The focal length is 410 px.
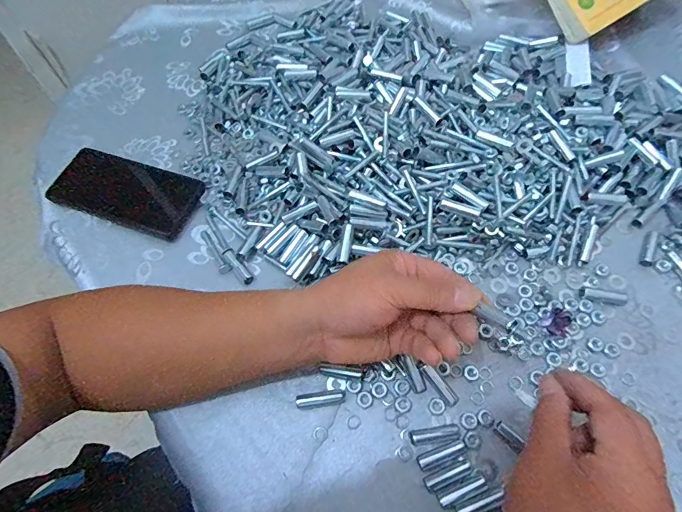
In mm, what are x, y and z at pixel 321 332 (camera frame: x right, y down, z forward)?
(-14, 56, 296)

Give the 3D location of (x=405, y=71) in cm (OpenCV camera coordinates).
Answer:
(8.0, -22.9, 50.2)

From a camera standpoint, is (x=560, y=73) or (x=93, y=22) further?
(x=93, y=22)

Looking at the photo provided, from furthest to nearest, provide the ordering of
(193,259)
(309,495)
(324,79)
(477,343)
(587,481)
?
(324,79) → (193,259) → (477,343) → (309,495) → (587,481)

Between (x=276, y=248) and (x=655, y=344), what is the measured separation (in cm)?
36.4

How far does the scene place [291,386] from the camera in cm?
35.5

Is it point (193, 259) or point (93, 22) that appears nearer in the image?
point (193, 259)

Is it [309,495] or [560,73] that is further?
[560,73]

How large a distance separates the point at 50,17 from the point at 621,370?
1.41 meters

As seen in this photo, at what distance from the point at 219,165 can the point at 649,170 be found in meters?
0.47

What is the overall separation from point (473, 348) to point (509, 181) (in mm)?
174

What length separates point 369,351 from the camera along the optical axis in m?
0.31

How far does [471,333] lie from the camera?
0.891ft

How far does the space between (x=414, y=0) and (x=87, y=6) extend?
0.96 m

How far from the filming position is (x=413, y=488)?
316mm

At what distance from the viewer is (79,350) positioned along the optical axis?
0.977ft

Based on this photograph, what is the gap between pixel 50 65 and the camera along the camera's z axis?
3.537 ft

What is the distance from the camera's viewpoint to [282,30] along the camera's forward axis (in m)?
0.57

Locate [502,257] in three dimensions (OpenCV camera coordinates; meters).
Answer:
(0.161, 0.002, 0.404)

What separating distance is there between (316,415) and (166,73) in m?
0.48

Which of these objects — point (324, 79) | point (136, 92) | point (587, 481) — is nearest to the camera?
point (587, 481)

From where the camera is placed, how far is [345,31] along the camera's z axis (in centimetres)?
54.4

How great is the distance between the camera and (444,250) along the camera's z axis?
406 mm
